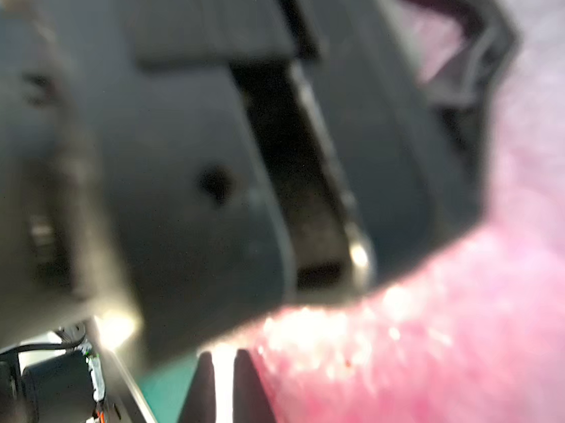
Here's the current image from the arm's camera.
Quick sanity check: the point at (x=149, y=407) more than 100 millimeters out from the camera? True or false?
true
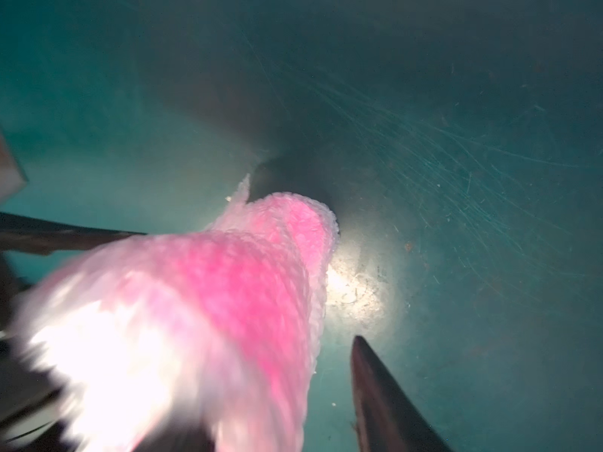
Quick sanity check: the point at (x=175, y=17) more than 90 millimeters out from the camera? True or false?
true
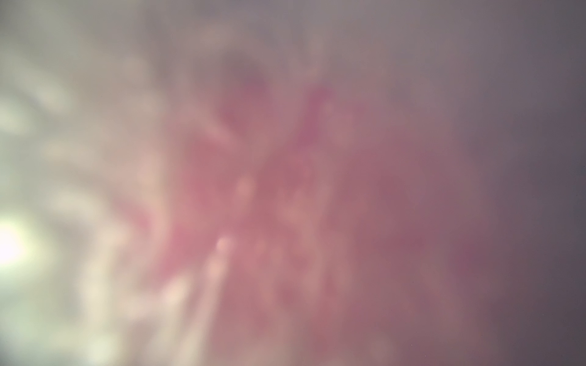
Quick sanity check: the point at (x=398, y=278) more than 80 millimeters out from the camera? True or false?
false
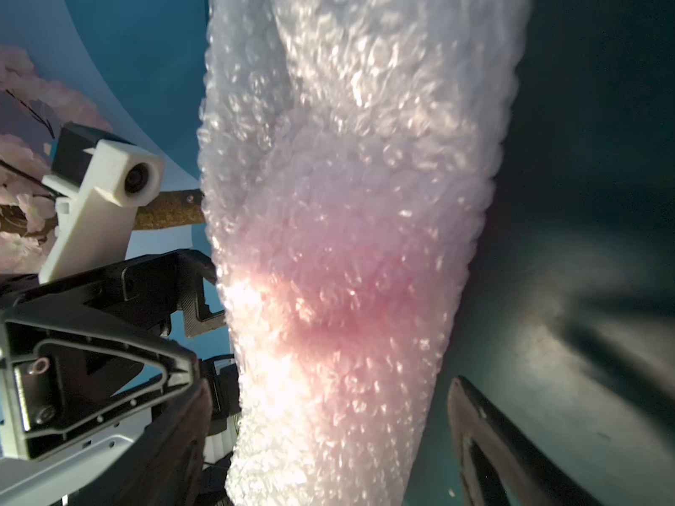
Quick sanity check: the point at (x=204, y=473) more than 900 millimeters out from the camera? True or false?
false
